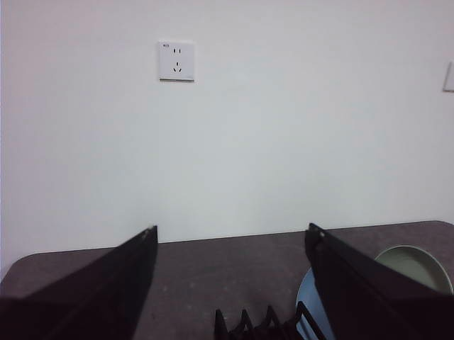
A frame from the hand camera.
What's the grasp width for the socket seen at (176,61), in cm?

about 9 cm

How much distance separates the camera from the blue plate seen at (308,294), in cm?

about 67 cm

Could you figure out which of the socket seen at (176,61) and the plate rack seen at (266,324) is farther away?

the socket

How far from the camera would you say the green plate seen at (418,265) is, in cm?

about 66 cm

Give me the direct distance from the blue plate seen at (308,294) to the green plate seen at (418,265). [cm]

about 23 cm

